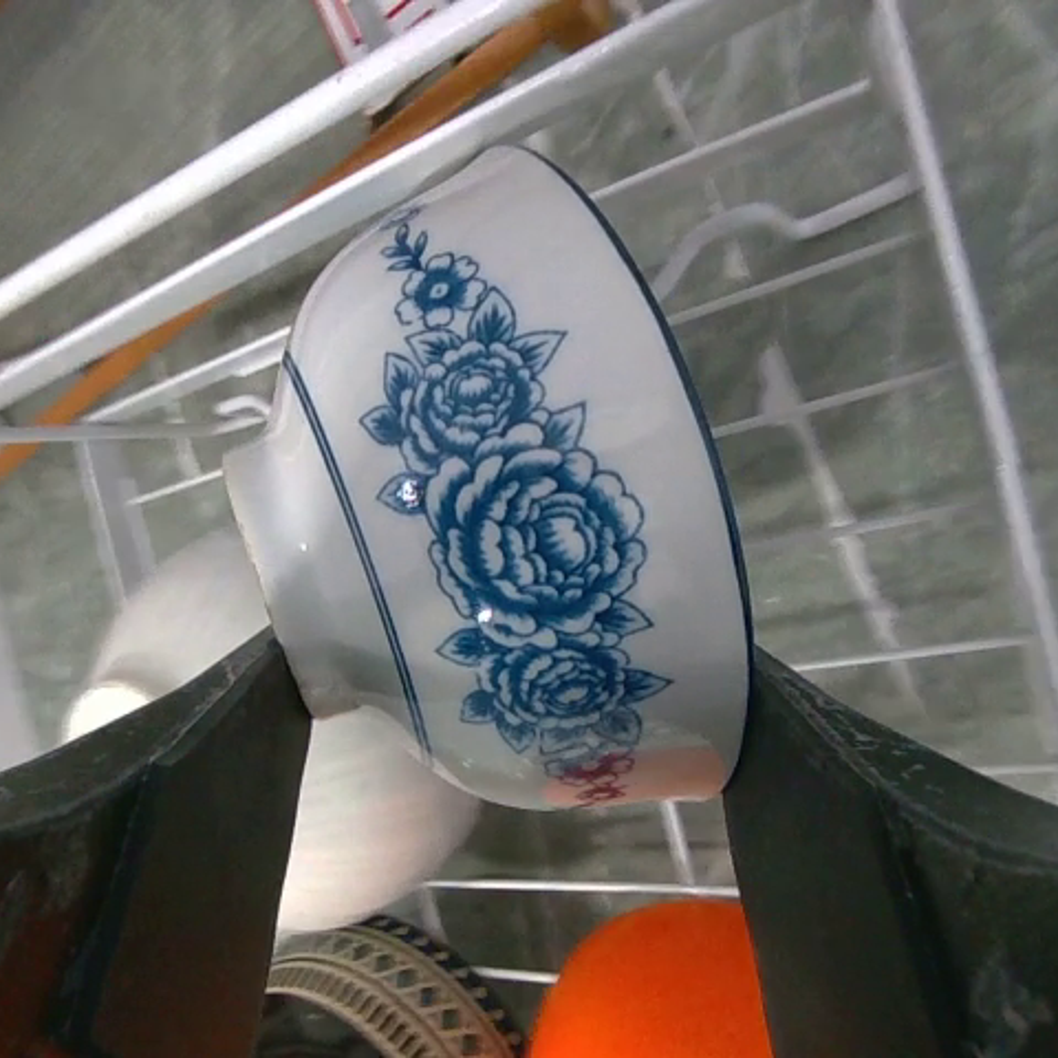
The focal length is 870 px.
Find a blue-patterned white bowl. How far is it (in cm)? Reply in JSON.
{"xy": [488, 523], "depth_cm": 10.8}
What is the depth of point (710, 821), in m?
0.251
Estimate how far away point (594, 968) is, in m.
0.203
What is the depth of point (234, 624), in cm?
20.4
